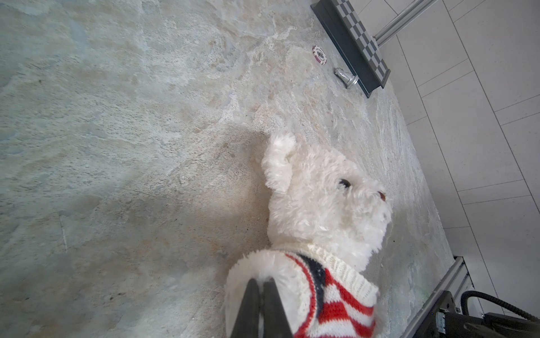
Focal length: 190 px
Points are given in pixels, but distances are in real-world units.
Find the distance between pixel (249, 82) and pixel (472, 79). Tell me briefly.
Just about 26.7 inches.
Need the farther of pixel (306, 176) and pixel (249, 82) from the camera. Answer in a sentence.
My answer is pixel (249, 82).
Work out which of pixel (472, 79) and pixel (278, 33) is closer to the camera. Answer in a sentence.
That would be pixel (278, 33).
